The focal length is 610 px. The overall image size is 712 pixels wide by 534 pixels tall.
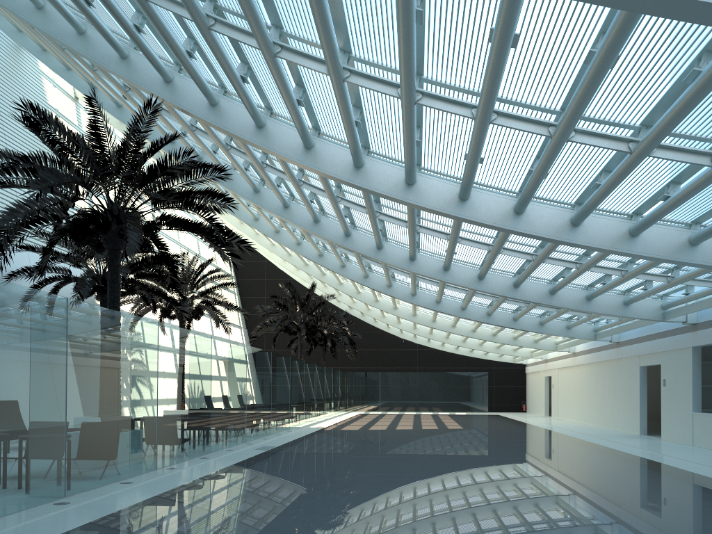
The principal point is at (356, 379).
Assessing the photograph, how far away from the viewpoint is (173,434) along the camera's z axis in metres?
11.5

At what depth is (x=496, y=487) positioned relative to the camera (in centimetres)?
926

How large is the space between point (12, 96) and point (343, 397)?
23562 mm

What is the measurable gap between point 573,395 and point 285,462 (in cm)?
1961

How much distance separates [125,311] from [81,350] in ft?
55.4

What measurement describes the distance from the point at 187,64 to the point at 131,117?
30.0 feet

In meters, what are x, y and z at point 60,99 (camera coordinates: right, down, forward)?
(-11.07, -10.50, 22.73)

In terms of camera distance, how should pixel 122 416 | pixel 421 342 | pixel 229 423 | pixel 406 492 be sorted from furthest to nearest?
pixel 421 342 → pixel 229 423 → pixel 122 416 → pixel 406 492

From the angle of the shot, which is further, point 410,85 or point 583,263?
point 583,263

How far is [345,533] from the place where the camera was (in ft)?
20.5

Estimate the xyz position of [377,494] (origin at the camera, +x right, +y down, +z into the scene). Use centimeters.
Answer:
(30, 163, 860)

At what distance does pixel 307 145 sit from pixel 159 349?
445 centimetres

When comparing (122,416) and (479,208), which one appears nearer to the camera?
(122,416)

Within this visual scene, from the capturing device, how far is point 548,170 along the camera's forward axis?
27.0 feet

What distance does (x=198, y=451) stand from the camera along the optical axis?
12.9 metres

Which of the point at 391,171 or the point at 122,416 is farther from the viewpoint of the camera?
the point at 391,171

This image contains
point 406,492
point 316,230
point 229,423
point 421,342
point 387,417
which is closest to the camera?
point 406,492

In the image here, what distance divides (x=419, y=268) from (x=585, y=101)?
10.2 m

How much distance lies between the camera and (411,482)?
971 centimetres

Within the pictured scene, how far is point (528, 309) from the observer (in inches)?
763

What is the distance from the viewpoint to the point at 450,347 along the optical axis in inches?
1593

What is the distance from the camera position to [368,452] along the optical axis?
14480 mm

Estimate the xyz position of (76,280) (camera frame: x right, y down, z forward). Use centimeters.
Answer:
(-790, -280, 1712)
